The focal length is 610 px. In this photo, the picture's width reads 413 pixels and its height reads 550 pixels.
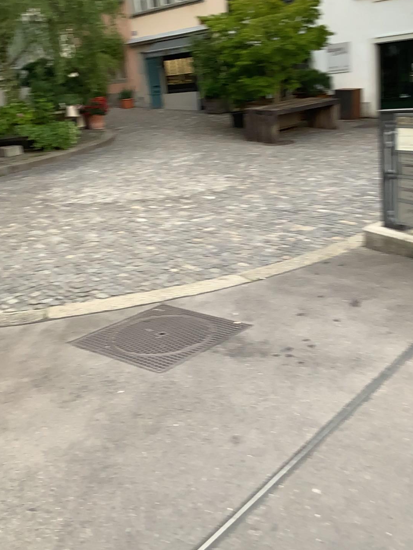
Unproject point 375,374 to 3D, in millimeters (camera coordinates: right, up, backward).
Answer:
(829, -487, -2972)

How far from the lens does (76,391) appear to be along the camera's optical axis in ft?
10.2

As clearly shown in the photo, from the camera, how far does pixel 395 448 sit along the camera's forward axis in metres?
2.37

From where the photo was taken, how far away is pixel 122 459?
2469 mm

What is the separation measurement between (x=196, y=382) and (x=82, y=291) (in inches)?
78.2

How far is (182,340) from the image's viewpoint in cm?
370

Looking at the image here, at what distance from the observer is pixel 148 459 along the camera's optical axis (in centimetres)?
245

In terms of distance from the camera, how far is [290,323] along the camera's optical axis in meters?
3.79

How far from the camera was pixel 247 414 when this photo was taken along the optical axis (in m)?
2.73

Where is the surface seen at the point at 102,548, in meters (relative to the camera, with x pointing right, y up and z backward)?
(-0.33, -0.88, -2.00)

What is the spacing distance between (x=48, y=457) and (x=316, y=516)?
1125 mm

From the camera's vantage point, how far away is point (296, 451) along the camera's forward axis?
242 centimetres

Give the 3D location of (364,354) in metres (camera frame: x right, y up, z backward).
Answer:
(0.84, -0.42, -3.21)

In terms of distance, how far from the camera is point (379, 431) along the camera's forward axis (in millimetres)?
2490
